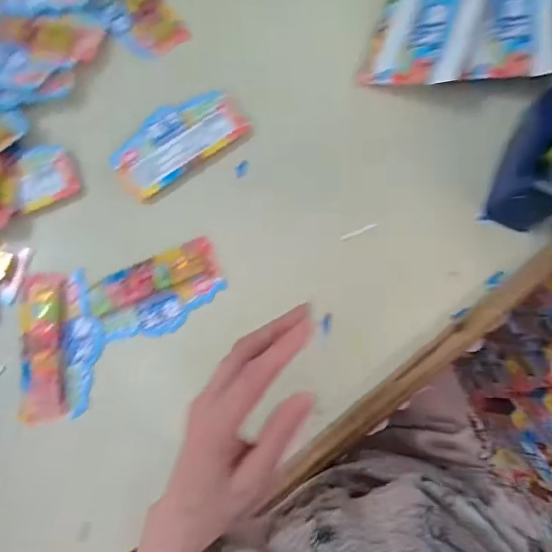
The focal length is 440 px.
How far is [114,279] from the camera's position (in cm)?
45.0

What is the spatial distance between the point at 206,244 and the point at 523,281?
1.044ft

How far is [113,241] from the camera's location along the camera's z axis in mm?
509

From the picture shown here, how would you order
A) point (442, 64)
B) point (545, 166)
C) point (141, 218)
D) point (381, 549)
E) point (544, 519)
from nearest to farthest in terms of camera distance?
point (381, 549) < point (545, 166) < point (442, 64) < point (141, 218) < point (544, 519)

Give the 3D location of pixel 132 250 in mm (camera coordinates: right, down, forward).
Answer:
(-175, -31, 531)

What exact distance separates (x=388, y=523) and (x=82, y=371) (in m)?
0.31

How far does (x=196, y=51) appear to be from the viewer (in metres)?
0.57

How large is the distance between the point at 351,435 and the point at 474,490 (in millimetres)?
116

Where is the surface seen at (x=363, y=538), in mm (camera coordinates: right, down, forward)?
(51, 152, 253)

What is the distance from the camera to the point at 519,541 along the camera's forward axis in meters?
0.32

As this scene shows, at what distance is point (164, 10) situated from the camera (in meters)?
0.52

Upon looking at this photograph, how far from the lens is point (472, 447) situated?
489 millimetres

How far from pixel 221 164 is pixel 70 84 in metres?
0.20

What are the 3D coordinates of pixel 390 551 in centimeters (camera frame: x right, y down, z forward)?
(6.1, 14.7, 23.3)

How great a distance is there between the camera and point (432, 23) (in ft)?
1.57

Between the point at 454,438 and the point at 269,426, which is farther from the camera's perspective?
the point at 454,438

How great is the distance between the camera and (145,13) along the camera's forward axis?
506 millimetres

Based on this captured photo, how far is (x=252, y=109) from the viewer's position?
629 millimetres

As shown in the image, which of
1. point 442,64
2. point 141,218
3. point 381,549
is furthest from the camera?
point 141,218

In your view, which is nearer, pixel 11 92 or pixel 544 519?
pixel 11 92

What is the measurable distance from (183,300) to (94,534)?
0.23m

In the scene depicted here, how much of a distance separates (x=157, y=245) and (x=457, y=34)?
1.376 feet
